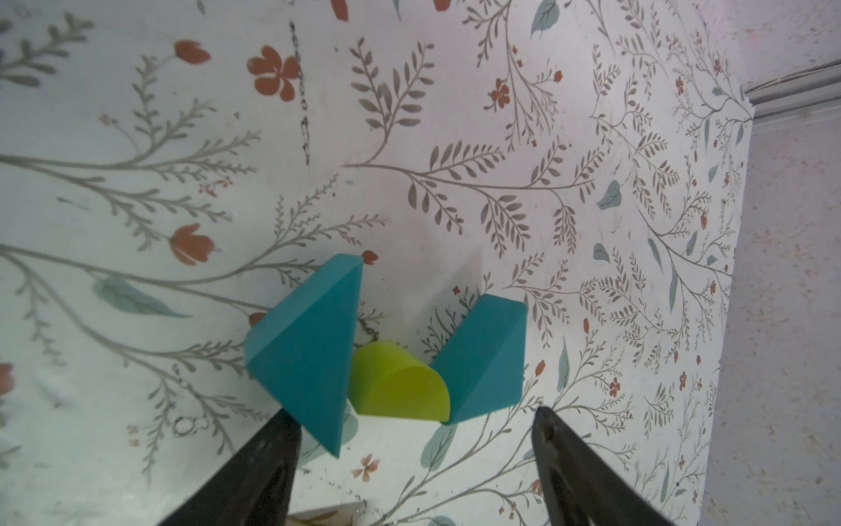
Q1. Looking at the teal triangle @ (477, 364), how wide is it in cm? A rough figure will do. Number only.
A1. 4

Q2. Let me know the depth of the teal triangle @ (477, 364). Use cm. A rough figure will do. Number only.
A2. 12

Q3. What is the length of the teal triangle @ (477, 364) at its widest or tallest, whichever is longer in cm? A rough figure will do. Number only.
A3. 5

